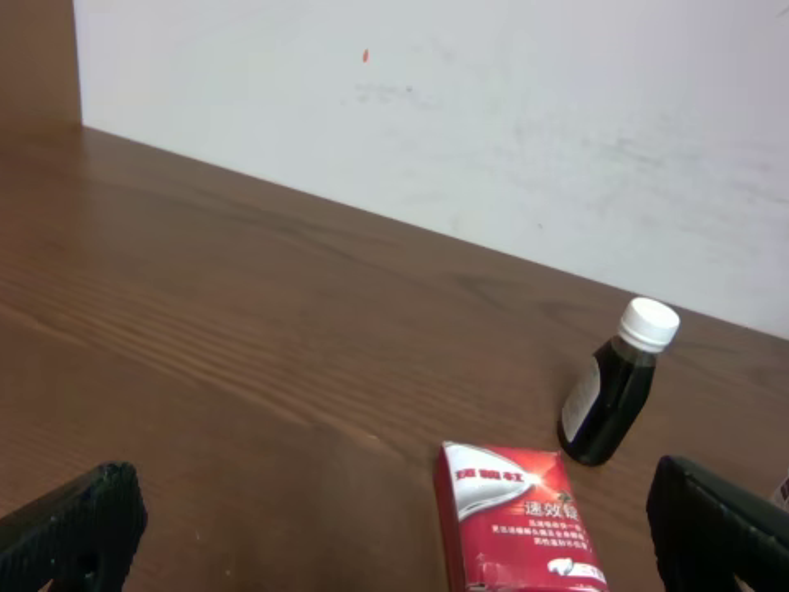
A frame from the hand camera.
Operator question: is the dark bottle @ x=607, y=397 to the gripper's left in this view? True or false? false
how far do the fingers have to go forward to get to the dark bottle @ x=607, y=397 ~19.9 centimetres
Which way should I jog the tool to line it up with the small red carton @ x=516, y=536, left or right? right
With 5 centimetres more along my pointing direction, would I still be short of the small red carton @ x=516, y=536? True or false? true
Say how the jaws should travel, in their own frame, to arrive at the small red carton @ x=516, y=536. 6.3 centimetres to the right, 13.8 centimetres down, 10.4 centimetres forward
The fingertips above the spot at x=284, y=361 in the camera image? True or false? false
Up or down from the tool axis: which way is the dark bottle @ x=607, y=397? down
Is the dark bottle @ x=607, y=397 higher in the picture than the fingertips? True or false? true
